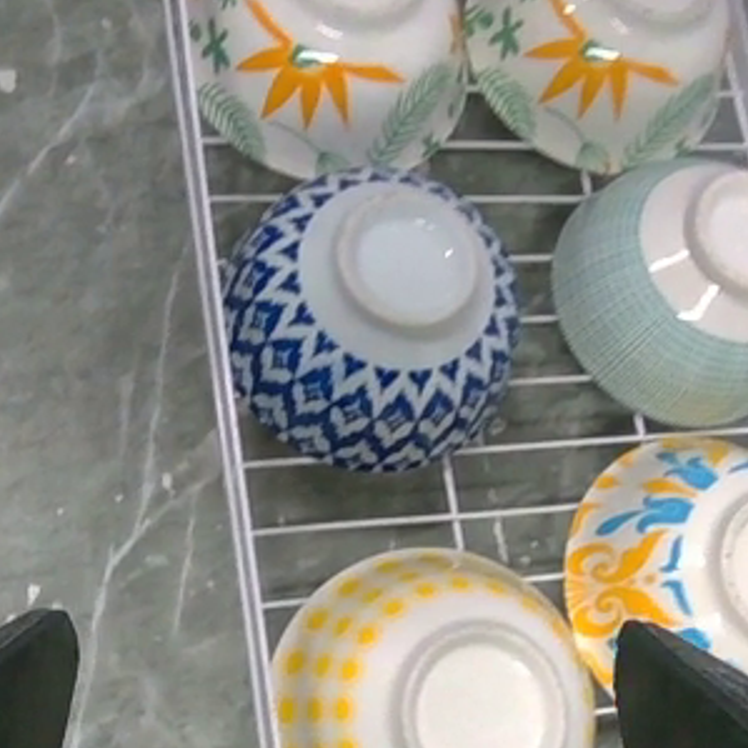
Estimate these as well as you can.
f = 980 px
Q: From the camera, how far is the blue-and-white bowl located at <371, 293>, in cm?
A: 31.8
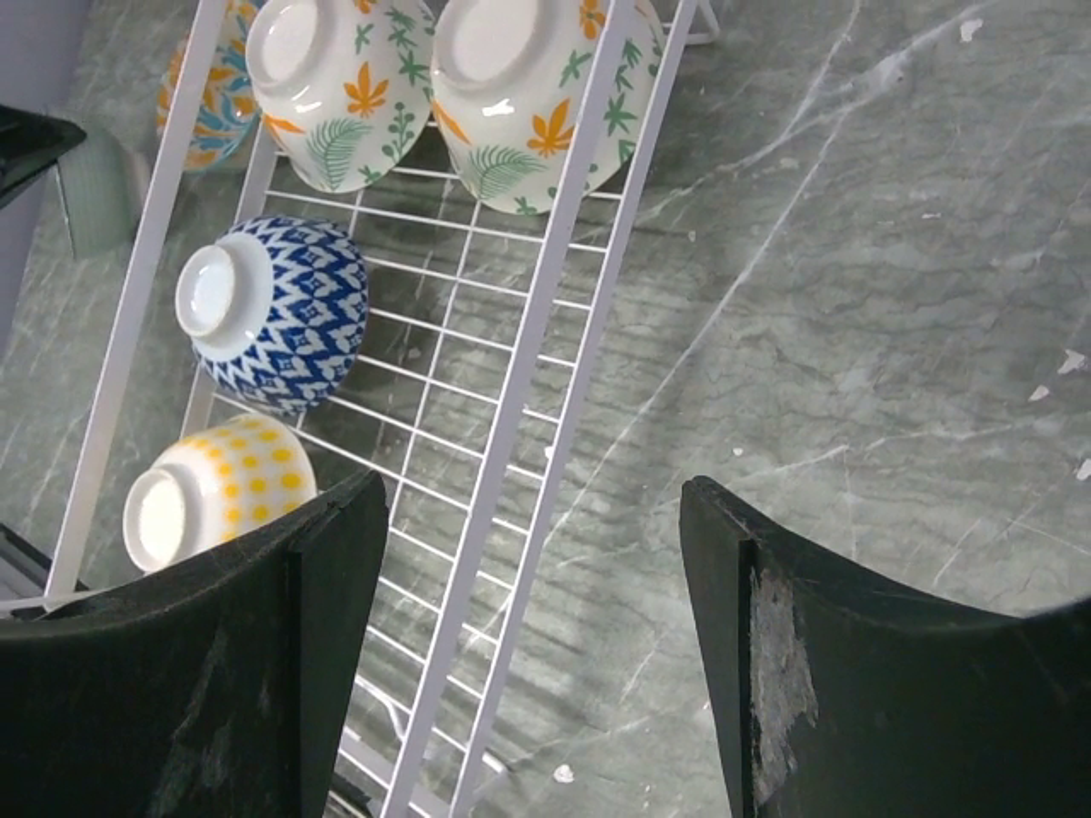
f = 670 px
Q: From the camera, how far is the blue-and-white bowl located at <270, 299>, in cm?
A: 33.6
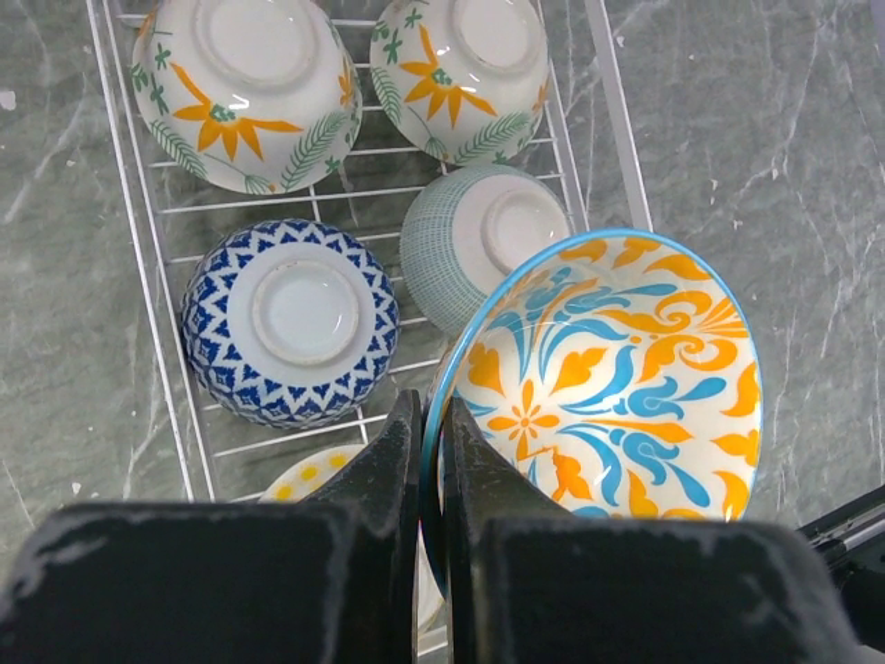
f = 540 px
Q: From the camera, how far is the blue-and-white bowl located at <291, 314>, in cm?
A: 24.6
